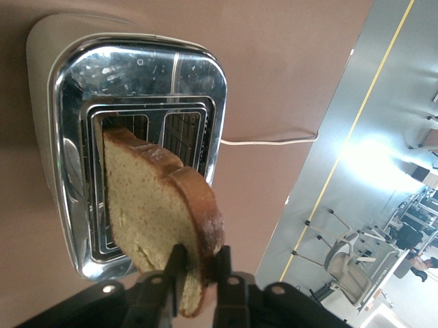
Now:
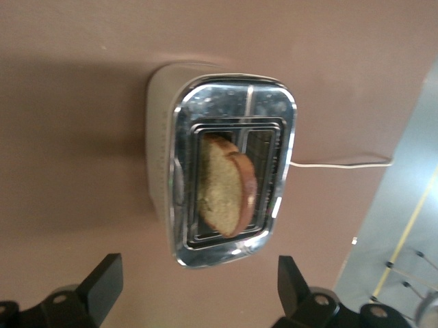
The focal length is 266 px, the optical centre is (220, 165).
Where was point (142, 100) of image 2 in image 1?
[22, 63]
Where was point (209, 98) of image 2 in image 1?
[108, 69]
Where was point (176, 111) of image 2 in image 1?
[58, 84]
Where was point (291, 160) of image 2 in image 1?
[221, 139]
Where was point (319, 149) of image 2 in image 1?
[251, 125]
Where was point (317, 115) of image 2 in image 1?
[249, 89]
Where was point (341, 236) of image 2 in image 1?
[271, 207]
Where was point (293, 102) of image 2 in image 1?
[222, 77]
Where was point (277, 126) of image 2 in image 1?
[205, 107]
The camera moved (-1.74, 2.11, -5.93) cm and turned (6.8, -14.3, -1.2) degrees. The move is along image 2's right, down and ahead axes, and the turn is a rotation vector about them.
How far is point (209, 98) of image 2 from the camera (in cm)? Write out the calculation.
Same point in image 1: (108, 69)
Lens distortion: small
Without the rotation = (108, 69) rotated by (-6.8, 14.3, 1.2) degrees = (184, 107)
Shift in x = 184 − 209 = -25 px
Pixels from centre = 184 − 220 = -36 px
Depth = (focal length × move right − pixels from centre × move ahead) ÷ shift = (266 × (-1.74) − (-36) × (-5.93)) ÷ (-25) = (-462.84 − 213.48) ÷ (-25) = -676.32 ÷ (-25) = 27.1 cm
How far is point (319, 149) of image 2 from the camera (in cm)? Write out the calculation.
Same point in image 1: (251, 125)
Lens distortion: small
Without the rotation = (251, 125) rotated by (-6.8, 14.3, 1.2) degrees = (322, 157)
Shift in y = 157 − 149 = 8 px, too small to triangulate
Depth by eye ≈ 60.4 cm
